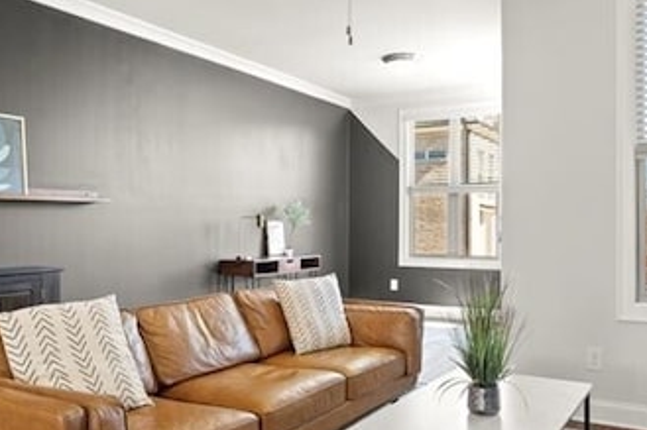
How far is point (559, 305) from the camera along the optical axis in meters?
3.54

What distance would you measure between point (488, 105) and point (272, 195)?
2782mm

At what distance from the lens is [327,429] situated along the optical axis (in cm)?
291

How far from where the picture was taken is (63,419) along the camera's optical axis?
1.78m

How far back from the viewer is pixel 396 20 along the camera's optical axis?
15.7ft

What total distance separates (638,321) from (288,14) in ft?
10.7

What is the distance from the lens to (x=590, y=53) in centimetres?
346

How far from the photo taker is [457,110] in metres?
7.35

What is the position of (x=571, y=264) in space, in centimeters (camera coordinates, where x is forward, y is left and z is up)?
(350, -145, -29)

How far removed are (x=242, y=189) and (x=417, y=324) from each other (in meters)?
2.98

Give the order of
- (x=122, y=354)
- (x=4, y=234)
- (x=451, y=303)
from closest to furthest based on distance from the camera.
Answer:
(x=122, y=354)
(x=4, y=234)
(x=451, y=303)

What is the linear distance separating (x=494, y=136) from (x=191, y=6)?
13.5 feet

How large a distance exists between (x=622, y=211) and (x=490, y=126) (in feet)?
13.6

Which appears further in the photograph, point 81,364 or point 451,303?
point 451,303

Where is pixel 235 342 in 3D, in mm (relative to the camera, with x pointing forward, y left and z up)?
(3284, 448, -666)

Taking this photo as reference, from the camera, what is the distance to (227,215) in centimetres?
600

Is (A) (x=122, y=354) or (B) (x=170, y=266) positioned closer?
(A) (x=122, y=354)

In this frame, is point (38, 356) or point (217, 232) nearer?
point (38, 356)

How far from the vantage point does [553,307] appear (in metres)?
3.56

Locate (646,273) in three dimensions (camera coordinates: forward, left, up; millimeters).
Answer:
(3360, -1832, -335)

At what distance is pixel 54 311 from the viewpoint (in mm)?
2426

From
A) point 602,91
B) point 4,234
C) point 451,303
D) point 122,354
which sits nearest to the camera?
point 122,354

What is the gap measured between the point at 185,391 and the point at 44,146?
2433 mm
